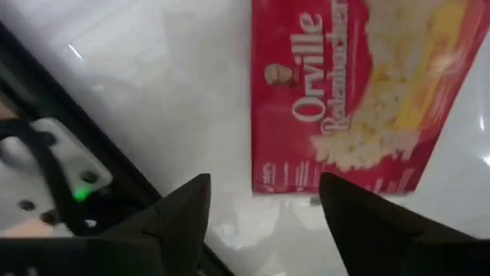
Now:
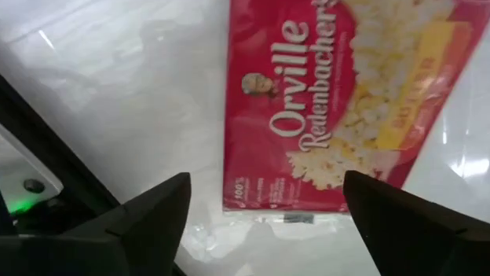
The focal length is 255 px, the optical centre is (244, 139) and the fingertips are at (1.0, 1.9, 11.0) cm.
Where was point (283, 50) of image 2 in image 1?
[300, 41]
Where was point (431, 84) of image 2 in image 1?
[448, 61]
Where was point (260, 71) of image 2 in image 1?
[280, 62]
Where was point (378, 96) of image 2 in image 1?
[394, 77]
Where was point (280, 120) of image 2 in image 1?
[301, 106]
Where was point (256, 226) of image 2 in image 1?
[283, 212]
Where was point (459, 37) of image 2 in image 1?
[473, 13]
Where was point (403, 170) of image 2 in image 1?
[425, 148]
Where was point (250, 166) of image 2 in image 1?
[276, 151]
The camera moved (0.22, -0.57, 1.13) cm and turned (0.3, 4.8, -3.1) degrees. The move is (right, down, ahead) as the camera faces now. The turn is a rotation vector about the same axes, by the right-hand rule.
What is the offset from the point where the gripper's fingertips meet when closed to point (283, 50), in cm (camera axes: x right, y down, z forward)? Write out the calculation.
Same point in image 1: (300, 41)
Lens distortion: small
Corrected for the turn = (300, 41) rotated by (-0.3, -4.8, 3.1) degrees = (283, 47)
Shift in y = 47 - 50 = -3 px, too small to triangulate
Depth ~ 10.1 cm
Right of the camera = (x - centre x) * depth / focal length = (283 - 244) * 10.1 / 255 = 1.5 cm
Down from the camera = (y - centre y) * depth / focal length = (50 - 139) * 10.1 / 255 = -3.5 cm
From the fingertips = (right, down, depth) - fingertips = (1.5, -3.5, 10.1) - (1.0, 1.9, 11.0) = (0.5, -5.4, -0.9) cm
Between the fingers? no
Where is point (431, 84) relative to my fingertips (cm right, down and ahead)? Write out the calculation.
Same point in image 1: (448, 61)
Lens distortion: small
Corrected for the turn = (448, 61) rotated by (-0.3, -4.8, 3.1) degrees = (418, 77)
Shift in x = 418 - 431 = -13 px
Pixels from centre = 418 - 244 = 174 px
Depth = (focal length * move right - pixels from centre * move ahead) / shift = (255 * 0.22 - 174 * 1.13) / (-13) = (56.1 - 196.62) / (-13) = -140.52 / (-13) = 10.8 cm
Right of the camera ~ 8.1 cm
Down from the camera ~ -2.4 cm
From the fingertips = (right, down, depth) - fingertips = (8.1, -2.4, 10.8) - (1.0, 1.9, 11.0) = (7.1, -4.3, -0.2) cm
Between the fingers? no
